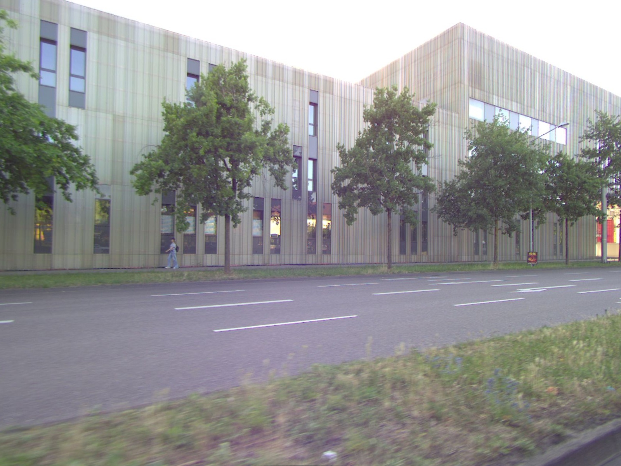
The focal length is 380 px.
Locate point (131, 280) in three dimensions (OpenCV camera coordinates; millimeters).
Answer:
(-6547, 1687, 13828)

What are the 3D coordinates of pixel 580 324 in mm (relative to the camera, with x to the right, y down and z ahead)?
(3947, 1279, 5657)

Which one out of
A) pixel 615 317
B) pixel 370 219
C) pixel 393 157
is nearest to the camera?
pixel 615 317

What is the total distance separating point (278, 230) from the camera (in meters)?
26.2

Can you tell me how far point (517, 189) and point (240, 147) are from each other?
18722 mm

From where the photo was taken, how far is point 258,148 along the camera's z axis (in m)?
15.4

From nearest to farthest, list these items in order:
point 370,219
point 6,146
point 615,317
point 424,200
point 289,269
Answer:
point 615,317 < point 6,146 < point 289,269 < point 370,219 < point 424,200

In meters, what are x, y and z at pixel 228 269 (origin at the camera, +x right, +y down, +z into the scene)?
(-3.73, 1.58, 17.22)

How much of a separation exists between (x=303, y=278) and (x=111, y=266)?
910 centimetres

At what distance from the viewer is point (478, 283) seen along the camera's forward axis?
1440 cm

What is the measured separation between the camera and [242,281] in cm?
1527

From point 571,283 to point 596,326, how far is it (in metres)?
11.0

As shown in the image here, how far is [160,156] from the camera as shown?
50.1ft

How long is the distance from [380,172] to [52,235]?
17.4 m

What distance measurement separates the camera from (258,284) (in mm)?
13706

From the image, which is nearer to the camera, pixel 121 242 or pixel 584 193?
pixel 121 242

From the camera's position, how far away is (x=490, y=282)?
15049 mm

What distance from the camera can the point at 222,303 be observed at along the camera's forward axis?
364 inches

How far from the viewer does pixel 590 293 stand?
11191 mm

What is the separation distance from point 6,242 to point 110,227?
4632mm

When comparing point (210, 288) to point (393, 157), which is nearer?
point (210, 288)

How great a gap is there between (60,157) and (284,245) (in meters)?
15.4
